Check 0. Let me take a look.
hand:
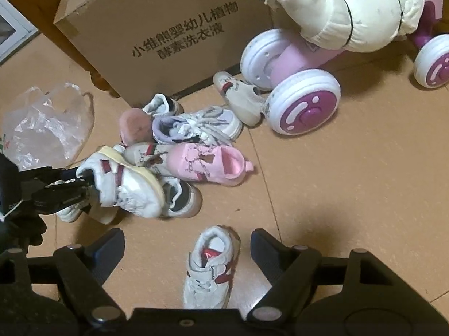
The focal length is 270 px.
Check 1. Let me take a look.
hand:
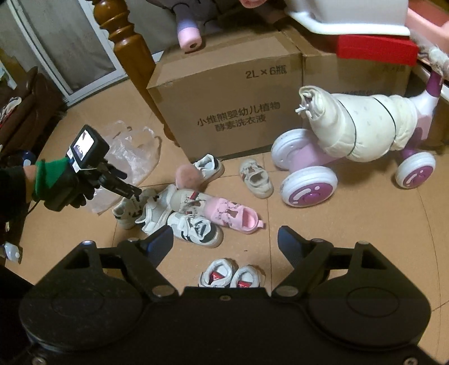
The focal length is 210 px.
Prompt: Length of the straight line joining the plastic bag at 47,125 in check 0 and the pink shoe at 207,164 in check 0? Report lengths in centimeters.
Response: 44.9 cm

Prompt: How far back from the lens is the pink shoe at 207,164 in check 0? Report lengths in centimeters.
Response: 42.9 cm

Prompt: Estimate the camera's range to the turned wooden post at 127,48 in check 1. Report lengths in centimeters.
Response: 39.9 cm

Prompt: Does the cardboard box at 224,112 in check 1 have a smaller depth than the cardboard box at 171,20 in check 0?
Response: no

